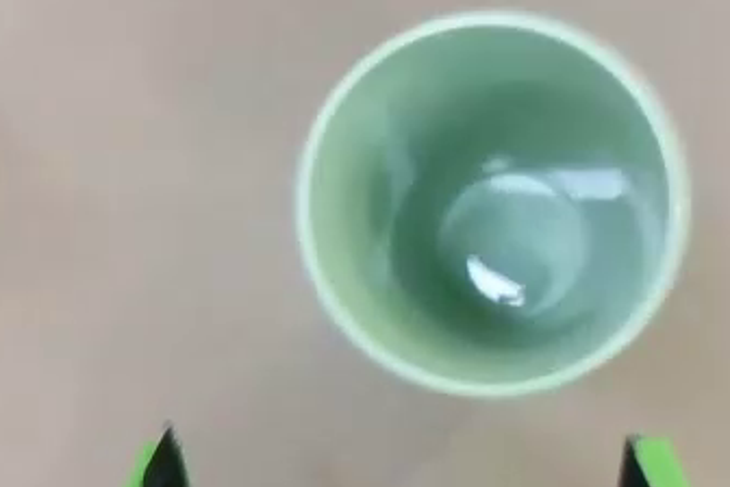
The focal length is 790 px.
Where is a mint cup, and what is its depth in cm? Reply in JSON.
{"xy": [496, 188], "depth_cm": 32.9}
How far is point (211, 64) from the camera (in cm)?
36.1
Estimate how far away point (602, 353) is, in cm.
16.4
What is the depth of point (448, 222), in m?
0.332
